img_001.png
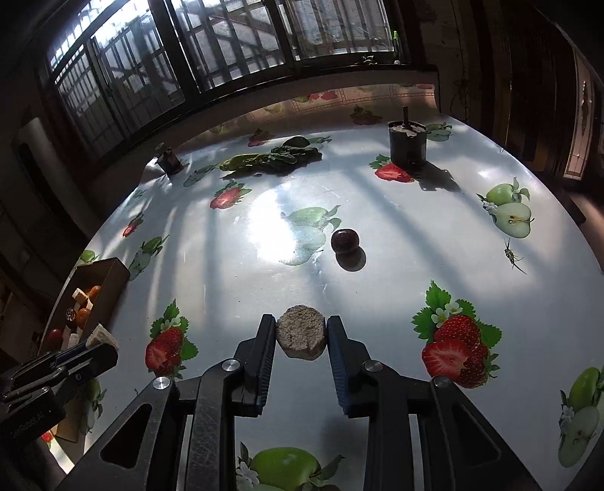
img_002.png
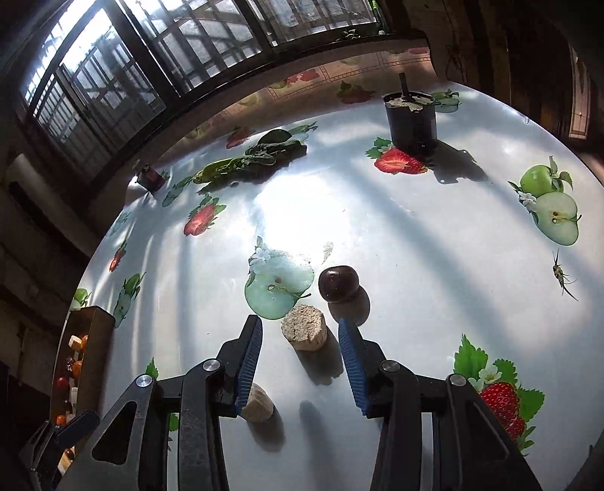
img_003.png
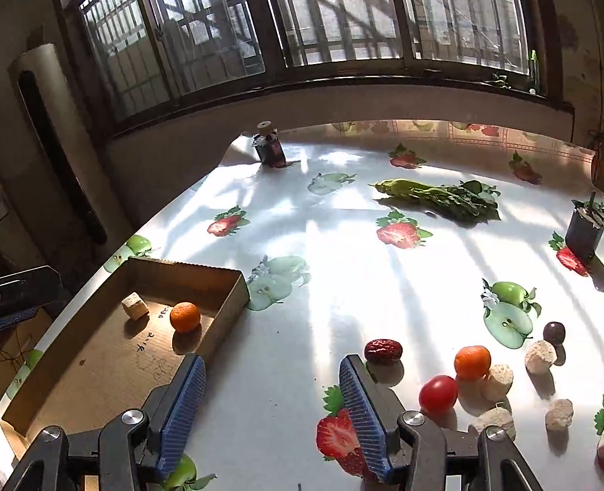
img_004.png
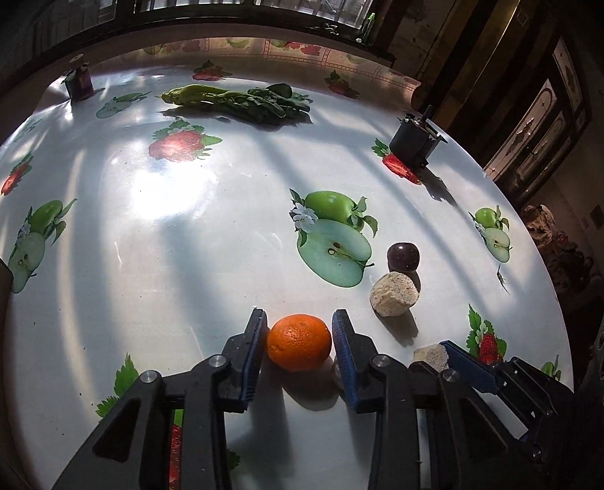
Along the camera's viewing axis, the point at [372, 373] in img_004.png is 7 centimeters out.
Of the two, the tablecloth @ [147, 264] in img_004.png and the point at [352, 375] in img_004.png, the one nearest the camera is the point at [352, 375] in img_004.png.
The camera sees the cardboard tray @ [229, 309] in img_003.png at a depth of 28 centimeters.
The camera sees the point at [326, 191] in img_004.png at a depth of 20 centimeters.
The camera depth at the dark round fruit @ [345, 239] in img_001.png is 21 centimeters.
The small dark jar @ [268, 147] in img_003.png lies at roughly 63 centimeters from the camera.
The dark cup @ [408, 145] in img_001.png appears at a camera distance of 27 centimeters.
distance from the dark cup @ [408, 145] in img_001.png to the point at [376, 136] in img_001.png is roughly 15 centimeters
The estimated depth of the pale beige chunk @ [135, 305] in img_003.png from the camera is 30 centimeters.
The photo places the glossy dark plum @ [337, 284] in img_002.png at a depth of 14 centimeters.
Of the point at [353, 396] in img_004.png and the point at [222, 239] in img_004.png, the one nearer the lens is the point at [353, 396] in img_004.png.
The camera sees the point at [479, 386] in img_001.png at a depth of 11 centimeters.
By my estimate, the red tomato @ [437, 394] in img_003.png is 17 centimeters from the camera.
